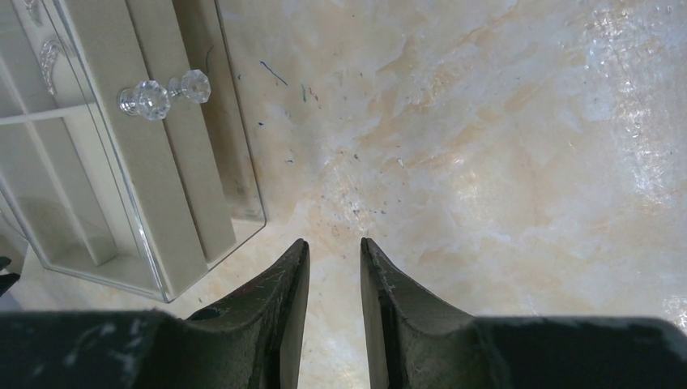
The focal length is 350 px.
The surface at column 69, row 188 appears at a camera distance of 0.219 metres.
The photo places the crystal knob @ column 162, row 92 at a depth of 0.170 metres.
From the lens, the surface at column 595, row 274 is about 0.203 metres away.
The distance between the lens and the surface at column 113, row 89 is 0.165 metres.
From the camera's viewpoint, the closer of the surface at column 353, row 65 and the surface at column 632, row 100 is the surface at column 632, row 100.
